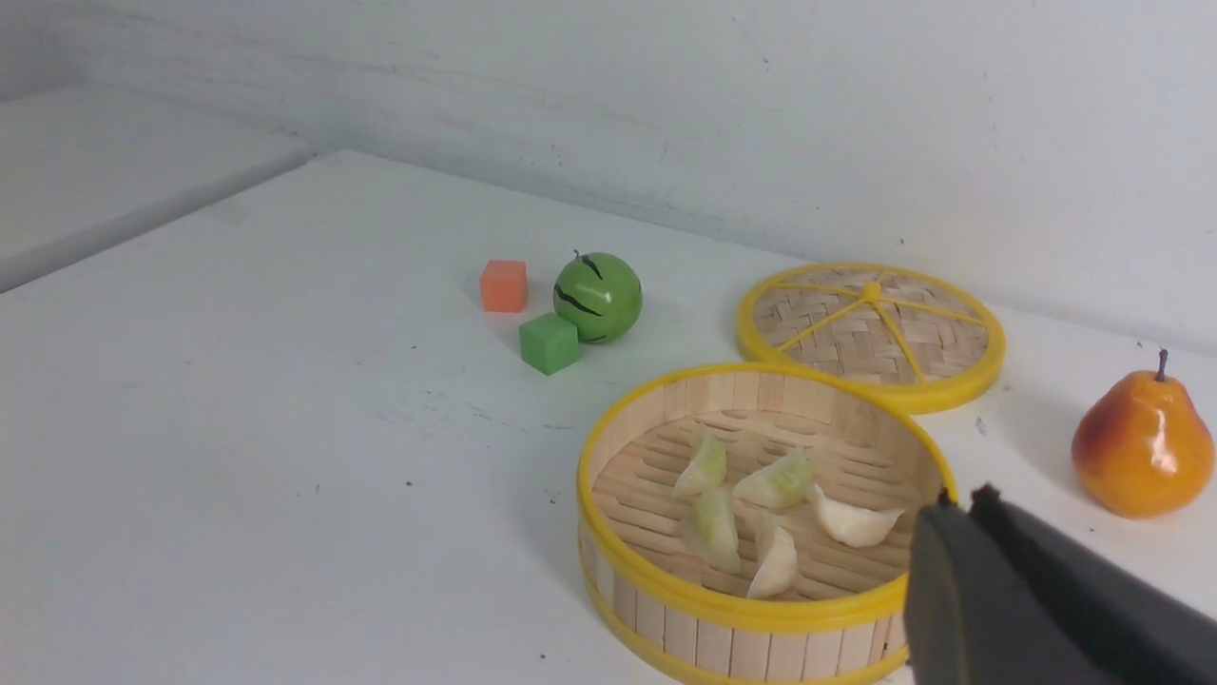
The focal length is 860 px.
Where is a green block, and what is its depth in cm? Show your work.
Position in the image: (547, 334)
Opposite edges: (521, 356), (576, 331)
Span in pixels = √((576 − 521)² + (356 − 331)²) = 60 px
Physical span ≈ 5.3 cm
Depth = focal length × physical span / span in pixels = 860 × 5.3 / 60 = 76.0 cm
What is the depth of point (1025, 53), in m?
0.708
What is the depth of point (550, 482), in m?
0.603
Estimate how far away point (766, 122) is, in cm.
85.7
